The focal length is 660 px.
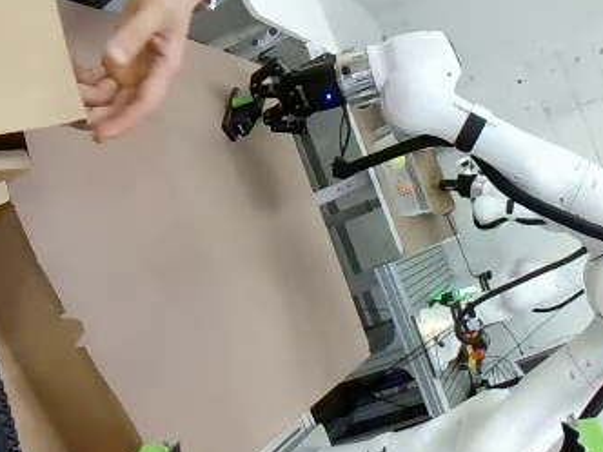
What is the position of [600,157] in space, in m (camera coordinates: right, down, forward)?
(1.514, -0.374, 3.114)

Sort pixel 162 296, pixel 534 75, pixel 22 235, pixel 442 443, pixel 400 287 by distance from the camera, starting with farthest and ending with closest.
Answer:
pixel 534 75 > pixel 400 287 > pixel 442 443 > pixel 162 296 > pixel 22 235

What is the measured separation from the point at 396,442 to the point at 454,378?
1197 mm

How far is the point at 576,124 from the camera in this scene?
3151 mm

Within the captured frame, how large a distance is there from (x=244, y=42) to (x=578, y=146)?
217.5cm

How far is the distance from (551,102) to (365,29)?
1.236m

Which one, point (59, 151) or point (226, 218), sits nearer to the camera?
point (59, 151)

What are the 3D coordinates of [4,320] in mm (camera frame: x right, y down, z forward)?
(-245, 73, 501)

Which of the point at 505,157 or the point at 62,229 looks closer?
the point at 62,229

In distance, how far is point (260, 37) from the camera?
166.1cm

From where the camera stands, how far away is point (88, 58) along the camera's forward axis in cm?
74.8

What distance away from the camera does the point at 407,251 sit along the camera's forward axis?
1.934 m

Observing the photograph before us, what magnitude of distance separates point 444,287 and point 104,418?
2053 mm

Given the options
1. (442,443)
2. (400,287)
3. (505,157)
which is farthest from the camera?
(400,287)

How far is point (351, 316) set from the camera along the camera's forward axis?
1.174 m

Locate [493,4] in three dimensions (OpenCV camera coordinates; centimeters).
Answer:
(99.1, -118.5, 325.1)

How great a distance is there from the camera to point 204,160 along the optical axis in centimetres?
91.3

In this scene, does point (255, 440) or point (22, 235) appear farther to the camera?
point (255, 440)

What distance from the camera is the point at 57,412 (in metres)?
0.508

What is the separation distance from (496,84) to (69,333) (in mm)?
3170

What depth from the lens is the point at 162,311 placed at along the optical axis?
2.322ft

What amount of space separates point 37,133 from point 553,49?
10.097ft

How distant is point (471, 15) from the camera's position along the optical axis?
10.836ft
